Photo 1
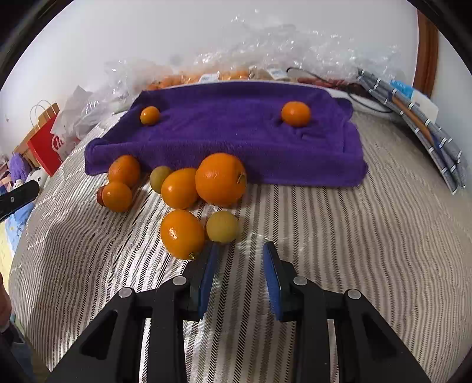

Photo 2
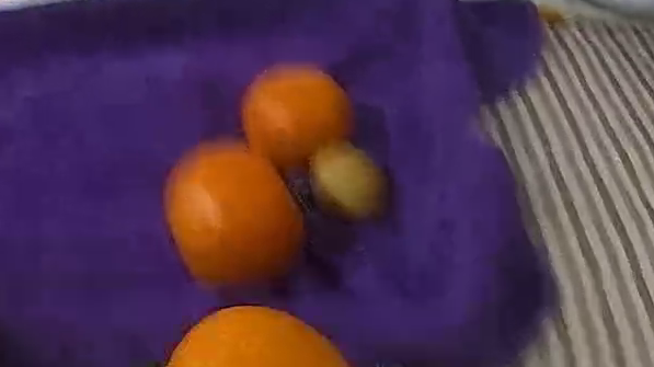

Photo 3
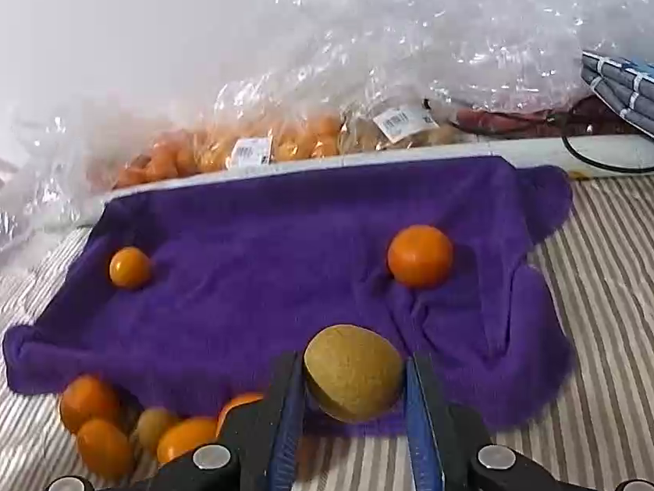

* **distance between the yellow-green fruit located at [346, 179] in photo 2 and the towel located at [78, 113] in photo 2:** 15 cm
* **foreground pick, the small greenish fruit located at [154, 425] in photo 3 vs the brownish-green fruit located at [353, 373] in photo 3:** the brownish-green fruit
